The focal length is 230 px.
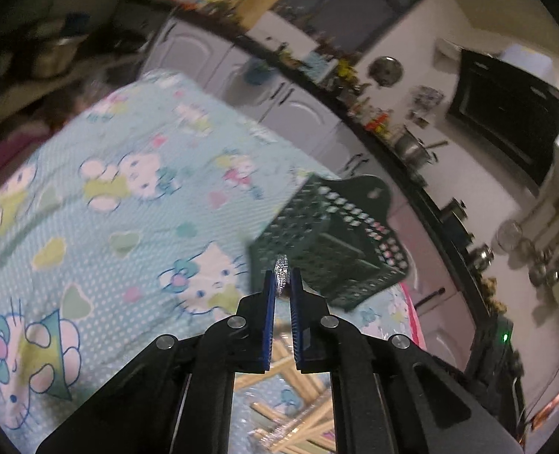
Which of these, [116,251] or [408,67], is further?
[408,67]

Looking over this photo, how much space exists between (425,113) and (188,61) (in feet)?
5.754

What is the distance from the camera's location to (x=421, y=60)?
1373 millimetres

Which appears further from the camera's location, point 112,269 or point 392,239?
point 392,239

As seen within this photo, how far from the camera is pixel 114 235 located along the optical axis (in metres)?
0.170

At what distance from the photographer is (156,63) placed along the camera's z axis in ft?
3.053

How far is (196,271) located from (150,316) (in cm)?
6.9

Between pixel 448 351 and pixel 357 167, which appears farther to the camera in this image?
pixel 357 167

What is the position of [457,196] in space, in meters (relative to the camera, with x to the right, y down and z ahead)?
(1.052, -0.174, 1.040)

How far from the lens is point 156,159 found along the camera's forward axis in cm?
26.5

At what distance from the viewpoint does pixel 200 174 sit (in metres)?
0.307

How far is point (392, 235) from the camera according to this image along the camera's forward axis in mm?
306

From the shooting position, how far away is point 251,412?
148mm

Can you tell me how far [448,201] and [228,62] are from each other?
1.510 m

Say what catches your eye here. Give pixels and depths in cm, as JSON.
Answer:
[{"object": "dark green perforated utensil basket", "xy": [334, 244], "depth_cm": 20.0}]

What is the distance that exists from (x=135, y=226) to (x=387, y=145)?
3.795ft

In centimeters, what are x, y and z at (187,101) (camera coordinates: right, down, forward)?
(-20.2, -27.6, 42.0)

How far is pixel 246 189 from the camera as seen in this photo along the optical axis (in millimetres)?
356
